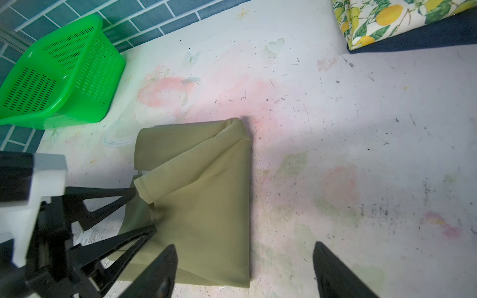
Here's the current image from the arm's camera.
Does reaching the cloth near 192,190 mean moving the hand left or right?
left
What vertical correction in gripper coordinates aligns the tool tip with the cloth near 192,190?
73 millimeters down
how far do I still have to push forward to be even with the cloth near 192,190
around 140 millimeters
